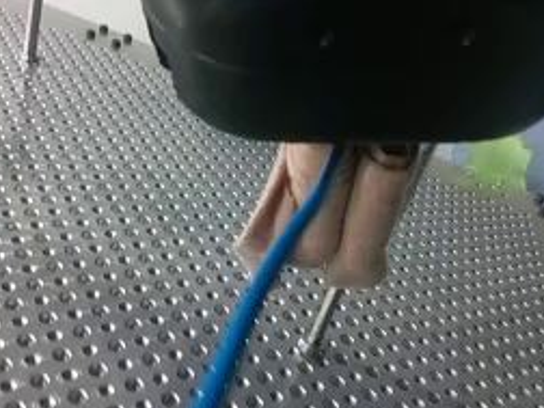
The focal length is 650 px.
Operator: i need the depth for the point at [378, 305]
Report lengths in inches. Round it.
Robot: 18 inches
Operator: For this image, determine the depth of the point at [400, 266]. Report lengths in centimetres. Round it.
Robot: 52 centimetres
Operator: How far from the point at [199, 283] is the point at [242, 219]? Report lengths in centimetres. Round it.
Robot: 9 centimetres
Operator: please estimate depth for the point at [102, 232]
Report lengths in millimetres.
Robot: 443 millimetres
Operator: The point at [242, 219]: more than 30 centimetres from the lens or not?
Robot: yep
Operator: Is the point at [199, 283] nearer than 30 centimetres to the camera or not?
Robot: nope
